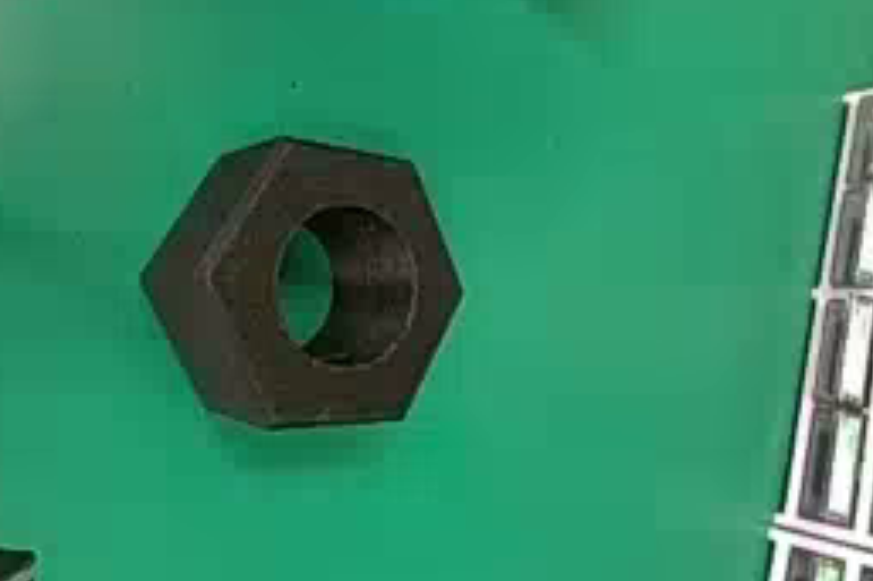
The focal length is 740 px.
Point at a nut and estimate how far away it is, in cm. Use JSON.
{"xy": [246, 310], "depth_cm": 20.2}
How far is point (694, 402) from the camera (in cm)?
43.1
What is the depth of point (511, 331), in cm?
33.9
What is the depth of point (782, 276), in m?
0.499
